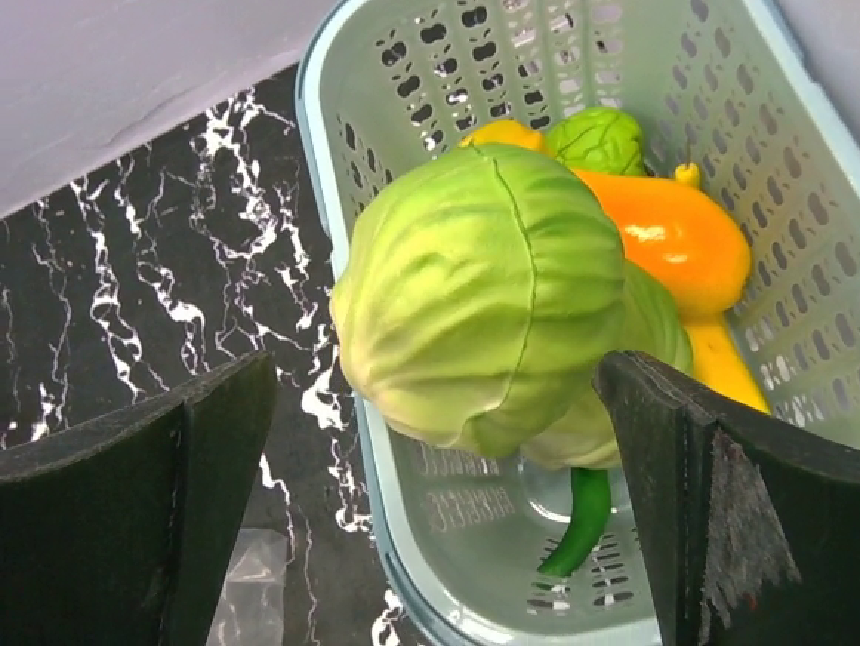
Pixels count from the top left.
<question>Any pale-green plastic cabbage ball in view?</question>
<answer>yes</answer>
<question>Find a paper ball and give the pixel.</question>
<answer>not in this picture</answer>
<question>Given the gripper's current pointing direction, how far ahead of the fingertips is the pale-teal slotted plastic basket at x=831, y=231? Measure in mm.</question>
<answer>73 mm</answer>
